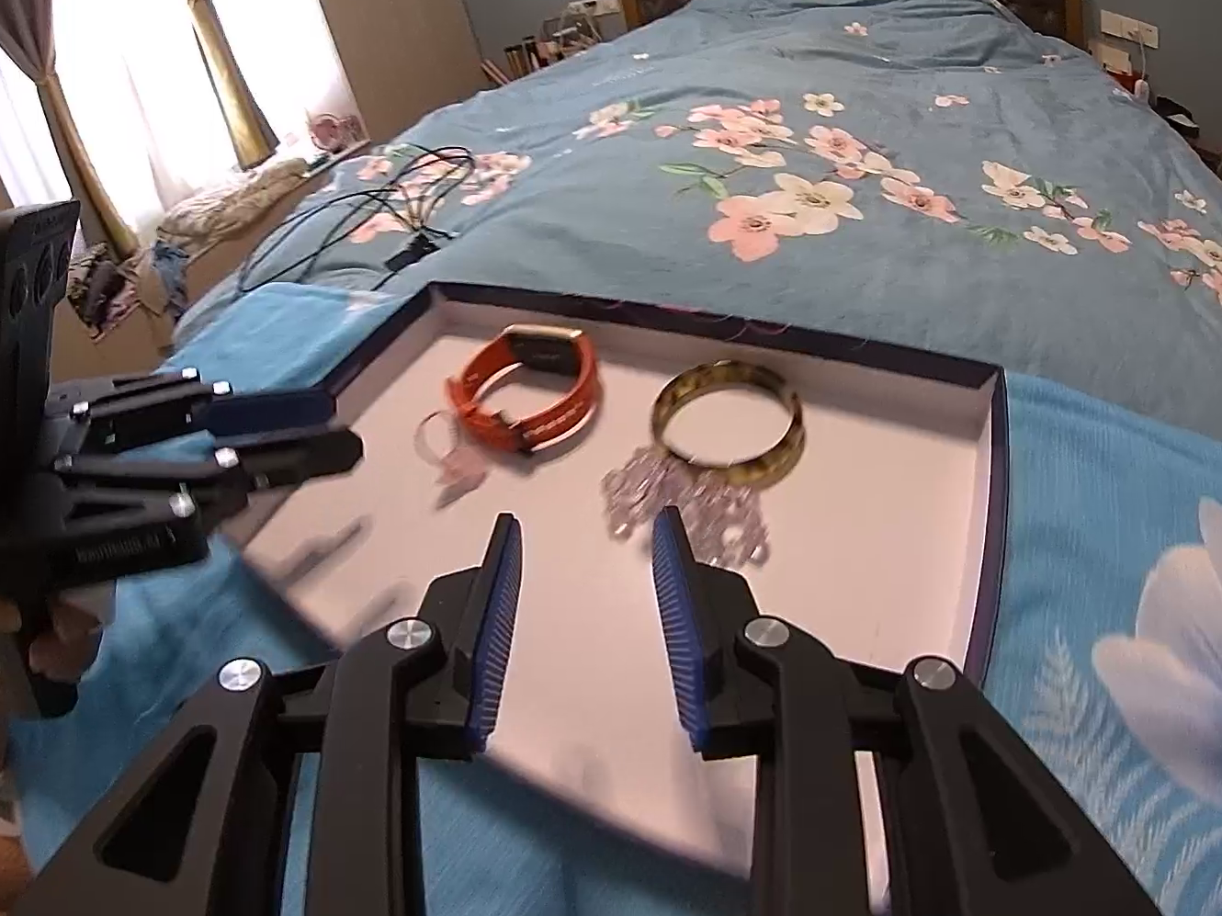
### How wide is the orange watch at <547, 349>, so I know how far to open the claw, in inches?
Something like 2.7in.

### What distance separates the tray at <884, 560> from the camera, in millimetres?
Close to 164mm.

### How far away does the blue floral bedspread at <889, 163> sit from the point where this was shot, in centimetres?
Estimated at 56.6cm.

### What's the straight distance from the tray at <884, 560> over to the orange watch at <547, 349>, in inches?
6.8in

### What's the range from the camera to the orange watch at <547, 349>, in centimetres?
It's roughly 26.6cm from the lens.

